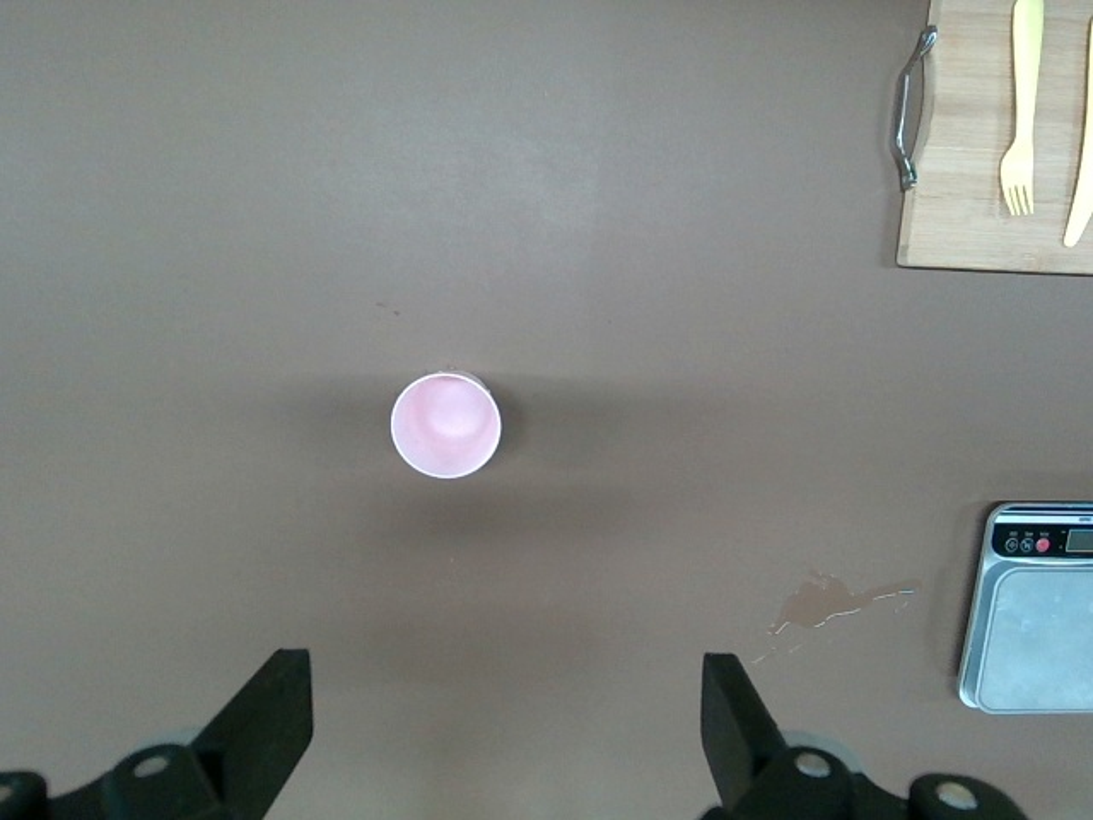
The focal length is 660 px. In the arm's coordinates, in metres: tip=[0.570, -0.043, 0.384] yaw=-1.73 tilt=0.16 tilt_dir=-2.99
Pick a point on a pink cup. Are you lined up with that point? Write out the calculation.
Pink cup: pixel (446, 417)
Spot straight below the gripper: (514, 378)
Error right in the picture ~ -0.057 m
Error up in the picture ~ -0.030 m
Picture right, in the arm's axes = (cos(yaw), sin(yaw)) = (cos(-1.73), sin(-1.73)) = (-0.159, -0.987)
Picture up, in the arm's axes = (-sin(yaw), cos(yaw)) = (0.987, -0.159)
Move = error right * picture right + error up * picture up = -0.057 * (-0.159, -0.987) + (-0.030) * (0.987, -0.159) = (-0.021, 0.061) m
Target = tip + move = (0.570, -0.043) + (-0.021, 0.061) = (0.549, 0.018) m
Distance to move = sqrt((-0.021)**2 + 0.061**2) = 0.065 m
Lined up (within 0.02 m)? 0.065 >= 0.02, so no
